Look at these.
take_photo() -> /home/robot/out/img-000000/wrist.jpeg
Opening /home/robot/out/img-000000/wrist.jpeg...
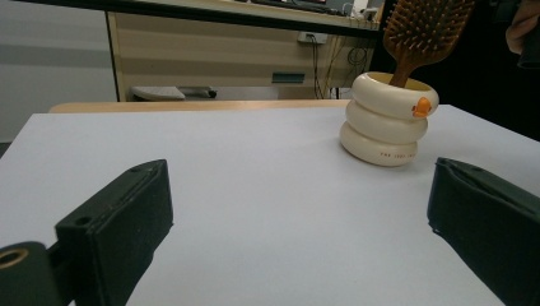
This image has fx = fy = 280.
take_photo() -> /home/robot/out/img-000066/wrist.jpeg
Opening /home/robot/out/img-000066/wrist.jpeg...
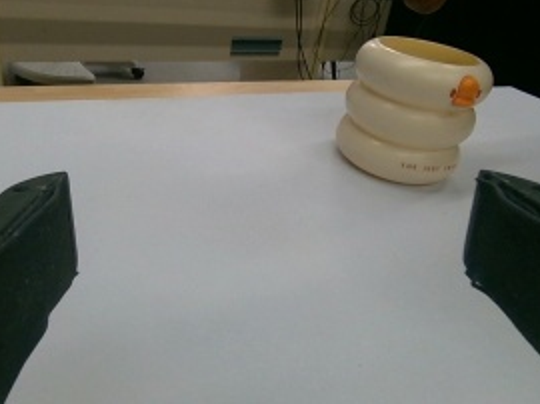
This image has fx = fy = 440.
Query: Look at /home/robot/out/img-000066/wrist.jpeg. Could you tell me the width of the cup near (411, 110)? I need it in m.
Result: 0.099
